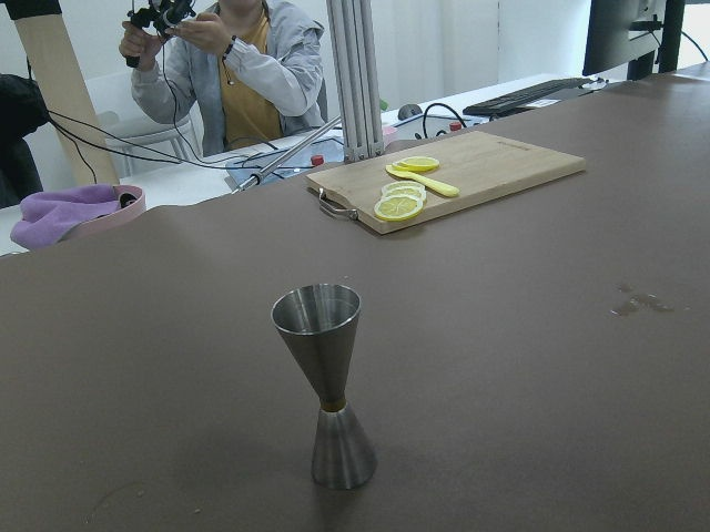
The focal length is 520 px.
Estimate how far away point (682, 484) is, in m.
0.28
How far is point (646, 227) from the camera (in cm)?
54.9
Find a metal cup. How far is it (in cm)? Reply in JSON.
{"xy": [316, 316], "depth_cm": 28.4}
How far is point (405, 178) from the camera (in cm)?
71.2
